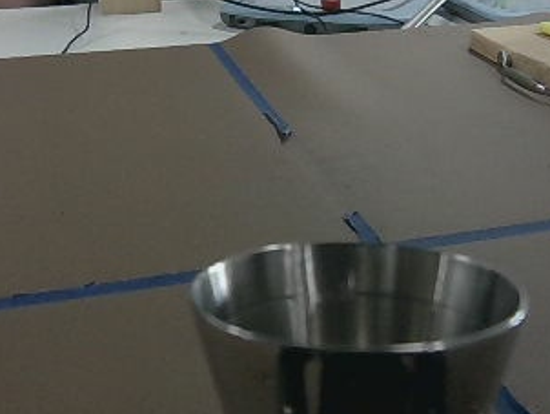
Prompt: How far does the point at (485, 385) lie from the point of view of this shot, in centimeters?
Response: 18.3 cm

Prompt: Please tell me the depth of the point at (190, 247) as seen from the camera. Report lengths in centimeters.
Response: 41.5 cm

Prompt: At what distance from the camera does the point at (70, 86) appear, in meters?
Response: 0.645 m

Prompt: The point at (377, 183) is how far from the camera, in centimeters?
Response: 47.8 cm

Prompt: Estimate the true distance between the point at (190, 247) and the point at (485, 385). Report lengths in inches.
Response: 9.8 in

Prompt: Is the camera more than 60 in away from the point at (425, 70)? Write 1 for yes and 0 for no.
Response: 0

